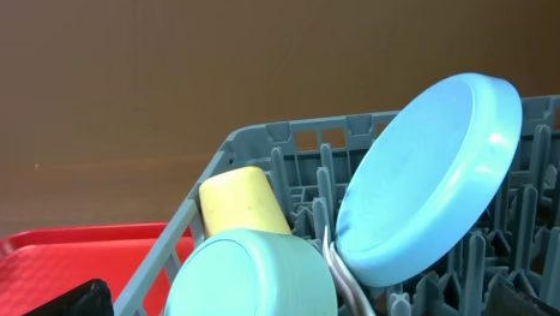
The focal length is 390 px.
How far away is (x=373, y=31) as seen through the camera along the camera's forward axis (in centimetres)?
56.1

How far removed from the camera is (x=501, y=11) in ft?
1.714

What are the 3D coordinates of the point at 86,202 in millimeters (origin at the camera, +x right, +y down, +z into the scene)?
(-286, 66, 589)

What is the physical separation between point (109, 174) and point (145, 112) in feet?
0.397

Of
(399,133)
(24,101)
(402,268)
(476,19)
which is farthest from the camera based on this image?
(24,101)

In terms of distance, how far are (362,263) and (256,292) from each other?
90 mm

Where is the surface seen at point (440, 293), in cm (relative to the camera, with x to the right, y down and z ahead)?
(12.6, 10.6, 29.8)

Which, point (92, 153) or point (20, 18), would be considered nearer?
point (20, 18)

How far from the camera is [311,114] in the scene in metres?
0.631

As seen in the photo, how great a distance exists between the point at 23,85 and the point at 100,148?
16.2 centimetres

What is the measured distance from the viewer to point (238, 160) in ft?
1.476

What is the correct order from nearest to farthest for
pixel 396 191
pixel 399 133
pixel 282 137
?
pixel 396 191
pixel 399 133
pixel 282 137

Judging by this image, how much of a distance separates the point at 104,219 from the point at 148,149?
0.199 meters

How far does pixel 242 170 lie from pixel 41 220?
394 mm

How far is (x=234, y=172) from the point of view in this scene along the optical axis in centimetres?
32.4

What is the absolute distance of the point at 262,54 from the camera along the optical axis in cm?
60.2

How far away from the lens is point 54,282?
1.382 feet

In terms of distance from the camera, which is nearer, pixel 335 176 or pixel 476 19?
pixel 335 176

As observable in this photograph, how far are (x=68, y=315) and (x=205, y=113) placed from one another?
1.954 ft

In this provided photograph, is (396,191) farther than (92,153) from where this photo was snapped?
No

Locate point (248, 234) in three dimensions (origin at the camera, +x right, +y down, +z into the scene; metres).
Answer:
(-0.018, 0.046, 0.236)

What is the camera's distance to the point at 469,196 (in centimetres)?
21.0

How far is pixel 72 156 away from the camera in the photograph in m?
0.740
